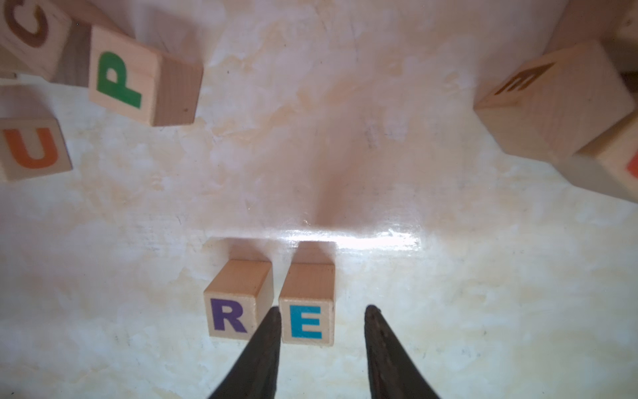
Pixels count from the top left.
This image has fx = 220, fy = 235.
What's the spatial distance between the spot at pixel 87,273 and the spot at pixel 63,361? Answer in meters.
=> About 0.093 m.
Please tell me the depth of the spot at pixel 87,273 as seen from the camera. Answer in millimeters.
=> About 162 mm.
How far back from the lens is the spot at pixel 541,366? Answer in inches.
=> About 5.8 in.
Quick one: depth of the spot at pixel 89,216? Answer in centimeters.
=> About 15.0 cm.
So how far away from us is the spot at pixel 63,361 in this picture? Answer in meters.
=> About 0.187 m.
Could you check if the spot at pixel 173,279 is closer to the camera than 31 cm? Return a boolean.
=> True
